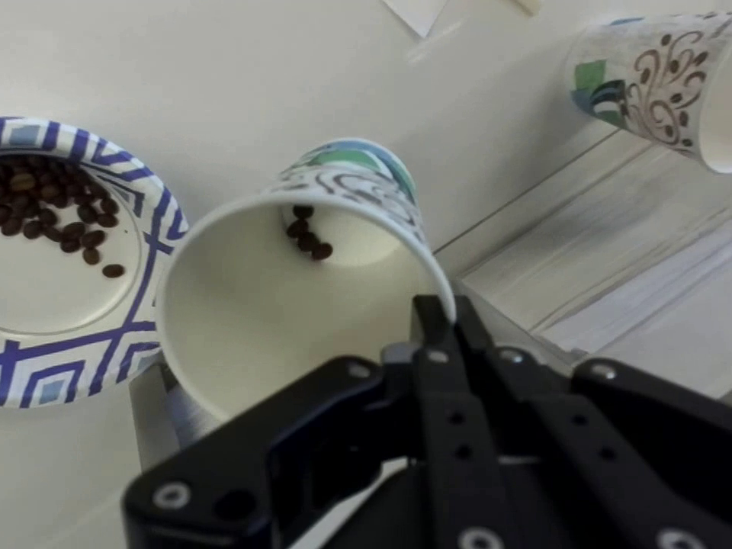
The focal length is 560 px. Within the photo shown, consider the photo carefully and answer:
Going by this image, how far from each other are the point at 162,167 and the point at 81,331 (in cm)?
10.5

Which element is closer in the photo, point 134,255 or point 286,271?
point 286,271

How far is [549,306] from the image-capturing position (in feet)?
1.189

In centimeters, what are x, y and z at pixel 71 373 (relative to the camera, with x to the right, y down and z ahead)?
(-15.9, 5.3, 29.5)

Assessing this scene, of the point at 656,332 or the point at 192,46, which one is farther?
the point at 656,332

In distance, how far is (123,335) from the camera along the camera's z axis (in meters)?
0.307

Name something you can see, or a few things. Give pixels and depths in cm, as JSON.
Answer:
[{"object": "cup", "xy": [276, 305], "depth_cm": 21.9}]

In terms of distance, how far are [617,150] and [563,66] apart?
0.096m

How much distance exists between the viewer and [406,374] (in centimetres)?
13.0

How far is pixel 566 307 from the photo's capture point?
1.168 ft

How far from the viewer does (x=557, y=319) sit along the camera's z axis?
341 millimetres

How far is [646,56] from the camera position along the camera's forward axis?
0.323 meters

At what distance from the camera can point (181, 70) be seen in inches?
11.15

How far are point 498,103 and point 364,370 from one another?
12.12 inches

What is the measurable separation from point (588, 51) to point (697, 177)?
0.395 feet

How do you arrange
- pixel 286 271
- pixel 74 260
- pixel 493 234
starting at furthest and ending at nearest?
pixel 493 234 → pixel 74 260 → pixel 286 271

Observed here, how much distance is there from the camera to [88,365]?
29.9cm

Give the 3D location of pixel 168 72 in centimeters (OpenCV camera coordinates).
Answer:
(-10.1, -10.3, 28.1)
